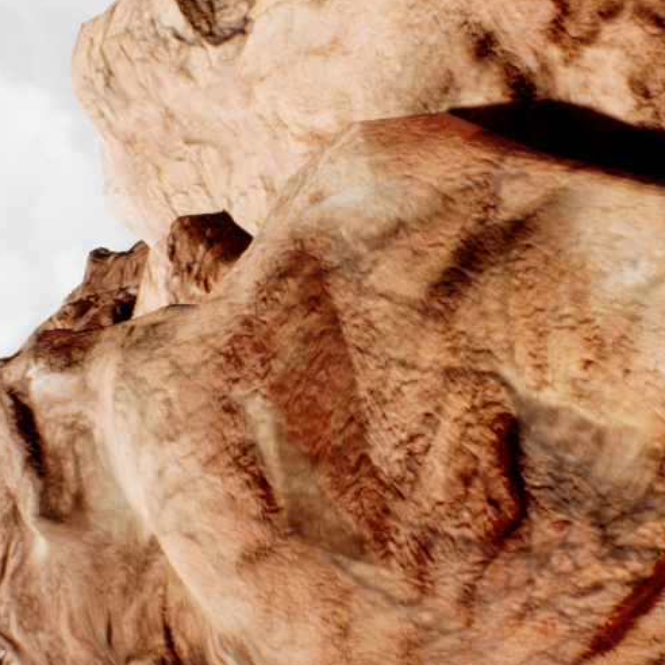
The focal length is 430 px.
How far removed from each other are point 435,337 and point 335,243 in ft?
5.49

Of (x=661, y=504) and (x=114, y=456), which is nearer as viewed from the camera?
(x=661, y=504)

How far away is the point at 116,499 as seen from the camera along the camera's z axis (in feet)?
24.5

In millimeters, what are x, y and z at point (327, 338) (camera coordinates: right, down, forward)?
(-60, 58, 5419)

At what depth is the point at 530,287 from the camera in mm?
4667

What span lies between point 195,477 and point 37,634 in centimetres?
730

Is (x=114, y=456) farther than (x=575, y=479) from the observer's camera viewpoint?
Yes

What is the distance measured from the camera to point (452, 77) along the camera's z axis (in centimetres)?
593

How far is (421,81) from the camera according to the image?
6.19m

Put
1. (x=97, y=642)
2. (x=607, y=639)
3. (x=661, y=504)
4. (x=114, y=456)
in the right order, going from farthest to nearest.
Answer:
(x=97, y=642) → (x=114, y=456) → (x=607, y=639) → (x=661, y=504)

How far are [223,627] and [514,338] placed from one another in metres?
5.07

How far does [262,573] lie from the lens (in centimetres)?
503

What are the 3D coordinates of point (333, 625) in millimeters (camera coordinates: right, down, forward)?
(7, 3180, 4965)

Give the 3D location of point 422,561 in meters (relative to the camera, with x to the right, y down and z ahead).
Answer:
(0.89, 2.24, 4.44)

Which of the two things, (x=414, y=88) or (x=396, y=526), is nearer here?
(x=396, y=526)

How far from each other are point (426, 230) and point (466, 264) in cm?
62

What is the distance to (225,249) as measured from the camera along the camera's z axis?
377 inches

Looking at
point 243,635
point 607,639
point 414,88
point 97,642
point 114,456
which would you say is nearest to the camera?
point 607,639

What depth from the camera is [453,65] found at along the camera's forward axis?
5925 millimetres

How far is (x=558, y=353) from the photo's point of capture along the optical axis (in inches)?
172

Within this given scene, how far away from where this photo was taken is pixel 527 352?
4503mm

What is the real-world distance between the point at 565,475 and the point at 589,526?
480 mm

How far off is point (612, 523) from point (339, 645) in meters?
3.18
